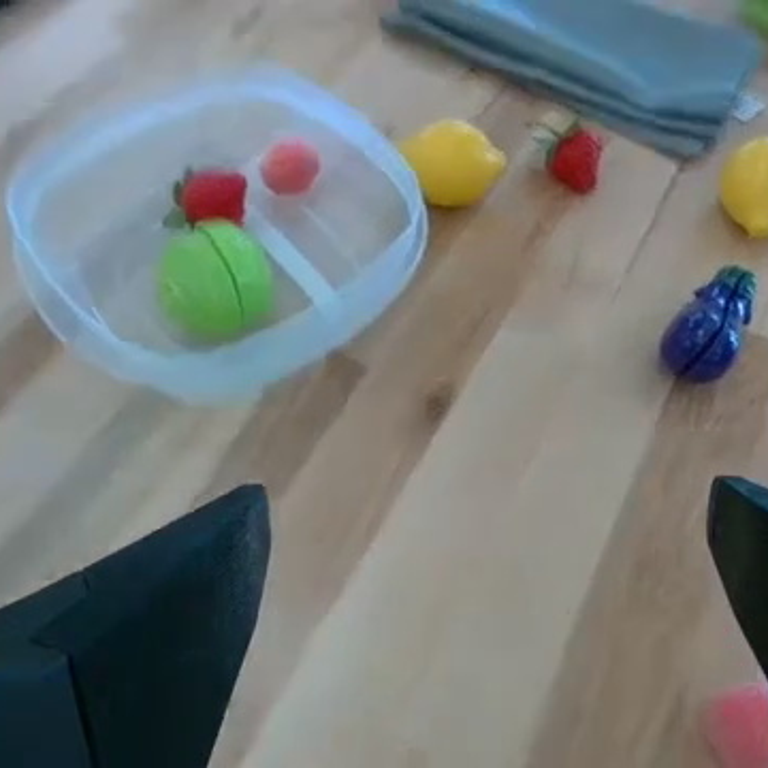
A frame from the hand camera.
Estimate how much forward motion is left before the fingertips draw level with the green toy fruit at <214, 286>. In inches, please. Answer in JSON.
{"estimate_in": 7.9}
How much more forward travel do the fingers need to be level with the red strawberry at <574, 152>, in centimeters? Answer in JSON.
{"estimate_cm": 31.1}
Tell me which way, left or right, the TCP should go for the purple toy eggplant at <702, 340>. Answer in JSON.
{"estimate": "right"}
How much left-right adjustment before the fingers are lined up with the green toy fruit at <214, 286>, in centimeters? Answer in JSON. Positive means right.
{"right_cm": -10.1}
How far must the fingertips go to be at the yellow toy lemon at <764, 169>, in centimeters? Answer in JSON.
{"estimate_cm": 34.2}
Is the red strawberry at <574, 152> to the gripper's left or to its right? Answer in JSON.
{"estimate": "right"}
